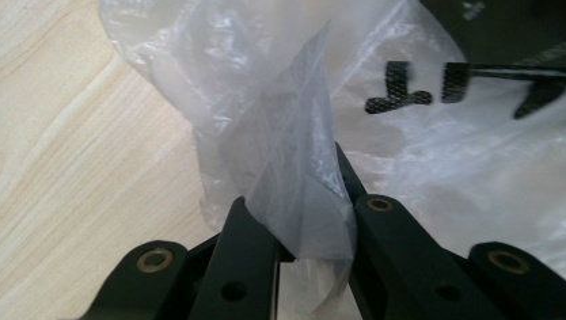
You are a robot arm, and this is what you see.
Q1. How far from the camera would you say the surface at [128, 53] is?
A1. 11.4 centimetres

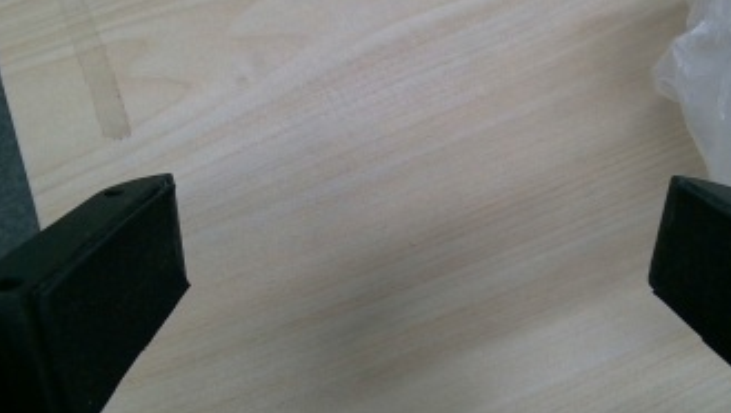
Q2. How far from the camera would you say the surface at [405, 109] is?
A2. 15.5 centimetres

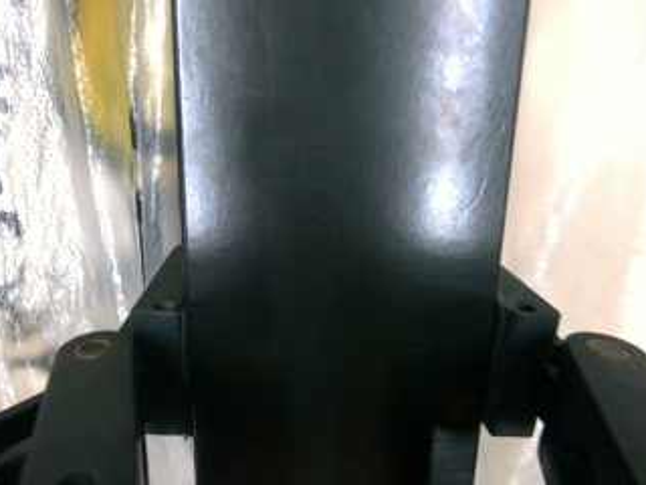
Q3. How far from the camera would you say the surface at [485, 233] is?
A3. 7.6 centimetres

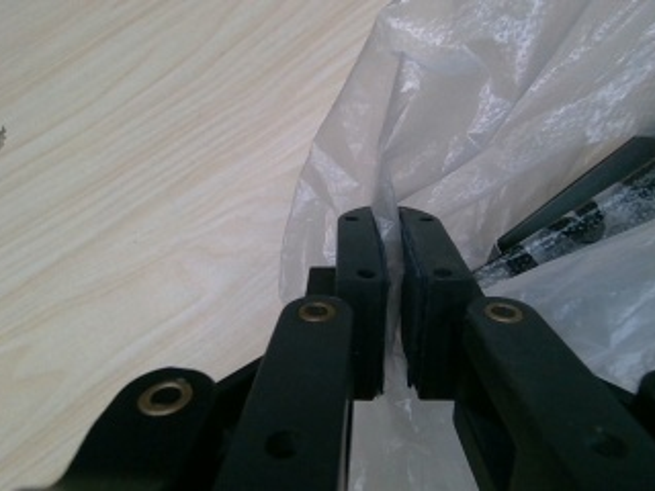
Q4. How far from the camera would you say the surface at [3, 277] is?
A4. 22.7 centimetres

